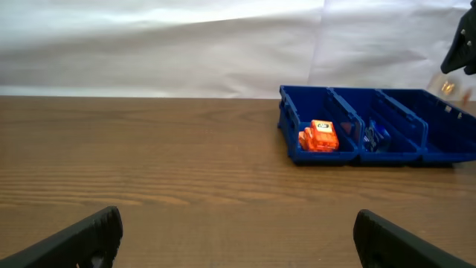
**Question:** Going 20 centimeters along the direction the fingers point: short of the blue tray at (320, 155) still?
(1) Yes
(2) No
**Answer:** 1

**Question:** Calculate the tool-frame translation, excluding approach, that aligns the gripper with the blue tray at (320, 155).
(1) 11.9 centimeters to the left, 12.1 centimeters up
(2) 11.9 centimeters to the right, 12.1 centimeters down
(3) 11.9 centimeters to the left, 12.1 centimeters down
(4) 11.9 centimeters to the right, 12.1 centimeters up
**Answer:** 2

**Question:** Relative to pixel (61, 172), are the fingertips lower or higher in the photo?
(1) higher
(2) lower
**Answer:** 2

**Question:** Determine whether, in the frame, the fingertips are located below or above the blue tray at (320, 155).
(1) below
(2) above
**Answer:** 1

